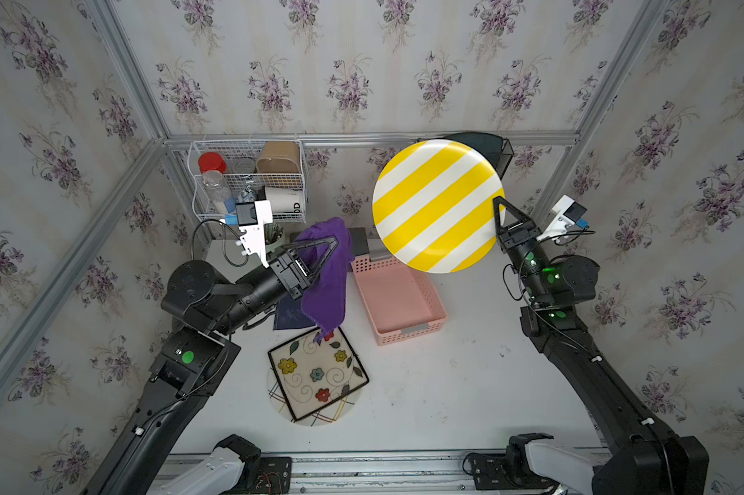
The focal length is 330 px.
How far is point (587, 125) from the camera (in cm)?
92.4
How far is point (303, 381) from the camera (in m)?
0.87
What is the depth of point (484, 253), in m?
0.63
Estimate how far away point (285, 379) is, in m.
0.87
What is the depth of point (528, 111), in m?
0.93
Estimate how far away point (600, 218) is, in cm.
92.2
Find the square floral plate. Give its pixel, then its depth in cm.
(312, 376), 87.8 cm
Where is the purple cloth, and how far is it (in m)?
(331, 284), 0.507 m
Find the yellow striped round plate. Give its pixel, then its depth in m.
(434, 203), 0.638 m
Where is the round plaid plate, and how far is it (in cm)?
(336, 410), 83.3 cm
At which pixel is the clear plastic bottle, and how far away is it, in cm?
(213, 188), 86.5 cm
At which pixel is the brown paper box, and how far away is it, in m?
(277, 157), 0.895 m
